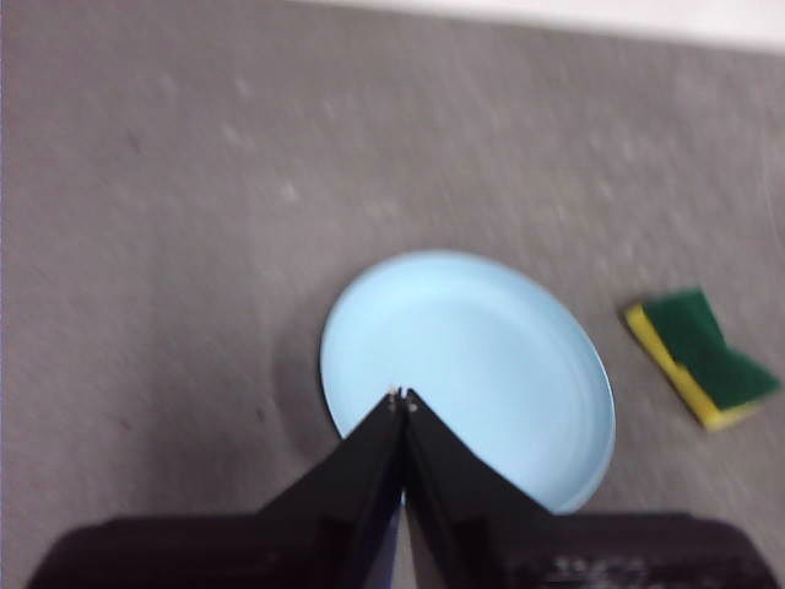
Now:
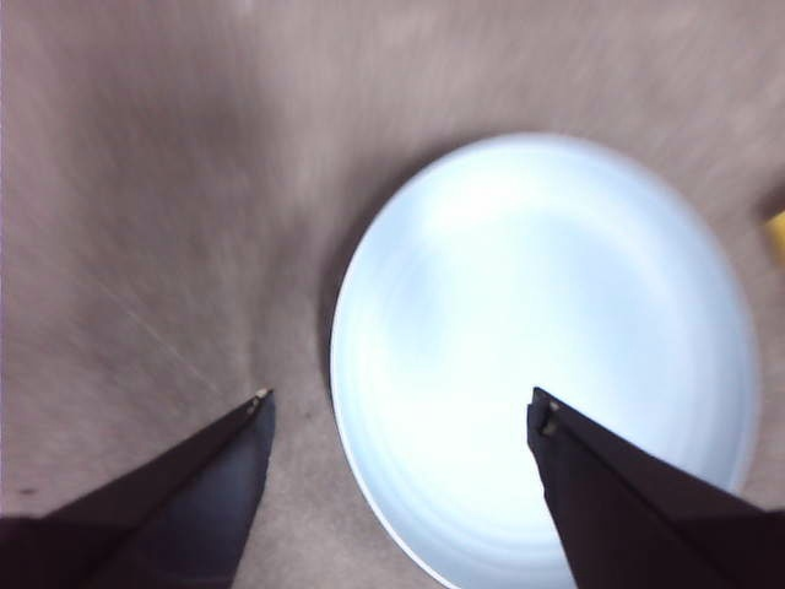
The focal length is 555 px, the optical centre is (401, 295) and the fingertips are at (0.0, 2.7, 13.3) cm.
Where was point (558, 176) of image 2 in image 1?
[473, 279]
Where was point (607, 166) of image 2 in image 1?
[504, 273]
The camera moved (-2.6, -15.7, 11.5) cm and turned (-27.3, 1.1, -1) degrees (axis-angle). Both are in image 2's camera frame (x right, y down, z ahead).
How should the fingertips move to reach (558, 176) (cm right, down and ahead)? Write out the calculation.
In image 1: (473, 279)
Lens distortion: small
Without the rotation = (473, 279) rotated by (27.3, -1.1, 1) degrees = (474, -10)
Shift in y = -10 - 176 = -186 px
Pixels from centre = -10 - 295 = -305 px
Depth = (focal length × move down - pixels from centre × move ahead) / shift = (555 × (-15.7) - (-305) × 11.5) / (-186) = (-8713.5 - (-3507.5)) / (-186) = -5206 / (-186) = 28.0 cm
Right of the camera = (x - centre x) × depth / focal length = (558 - 401) × 28.0 / 555 = 7.9 cm
Down from the camera = (y - centre y) × depth / focal length = (176 - 295) × 28.0 / 555 = -6.0 cm
From the fingertips = (right, down, depth) - fingertips = (7.9, -6.0, 28.0) - (0.0, 2.7, 13.3) = (7.9, -8.7, 14.7) cm
Between the fingers? no
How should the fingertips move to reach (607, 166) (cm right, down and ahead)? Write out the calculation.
In image 1: (504, 273)
Lens distortion: small
Without the rotation = (504, 273) rotated by (27.3, -1.1, 1) degrees = (510, -17)
Shift in y = -17 - 166 = -183 px
Pixels from centre = -17 - 295 = -312 px
Depth = (focal length × move down - pixels from centre × move ahead) / shift = (555 × (-15.7) - (-312) × 11.5) / (-183) = (-8713.5 - (-3588)) / (-183) = -5125.5 / (-183) = 28.0 cm
Right of the camera = (x - centre x) × depth / focal length = (607 - 401) × 28.0 / 555 = 10.4 cm
Down from the camera = (y - centre y) × depth / focal length = (166 - 295) × 28.0 / 555 = -6.5 cm
From the fingertips = (right, down, depth) - fingertips = (10.4, -6.5, 28.0) - (0.0, 2.7, 13.3) = (10.4, -9.2, 14.7) cm
Between the fingers? no
